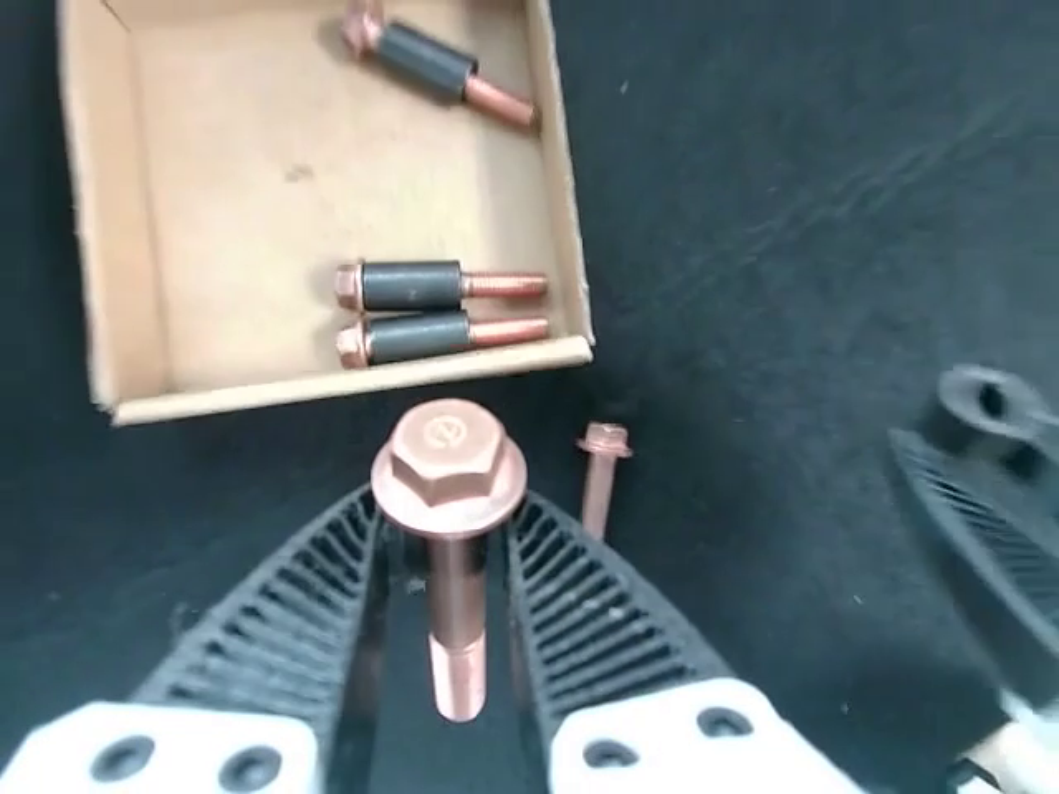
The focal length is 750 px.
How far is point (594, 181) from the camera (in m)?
0.286
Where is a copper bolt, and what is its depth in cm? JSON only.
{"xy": [450, 470], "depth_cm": 11.1}
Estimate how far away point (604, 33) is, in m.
0.292
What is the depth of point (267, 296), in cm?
28.8
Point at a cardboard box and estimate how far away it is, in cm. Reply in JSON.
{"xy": [244, 161], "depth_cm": 29.2}
